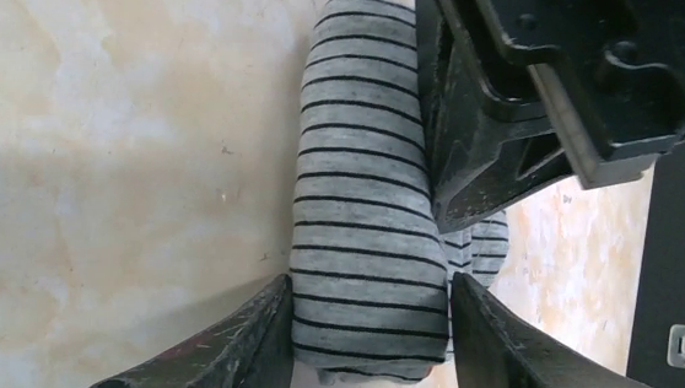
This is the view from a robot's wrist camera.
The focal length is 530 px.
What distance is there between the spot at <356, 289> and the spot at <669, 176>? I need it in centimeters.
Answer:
34 cm
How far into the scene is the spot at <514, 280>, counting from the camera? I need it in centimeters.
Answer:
24 cm
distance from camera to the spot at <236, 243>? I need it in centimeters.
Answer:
14 cm
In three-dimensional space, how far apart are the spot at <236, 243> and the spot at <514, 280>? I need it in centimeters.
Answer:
15 cm
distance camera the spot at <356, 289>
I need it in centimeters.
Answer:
13 cm
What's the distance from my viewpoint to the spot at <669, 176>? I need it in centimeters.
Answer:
37 cm
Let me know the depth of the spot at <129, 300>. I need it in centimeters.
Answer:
12 cm
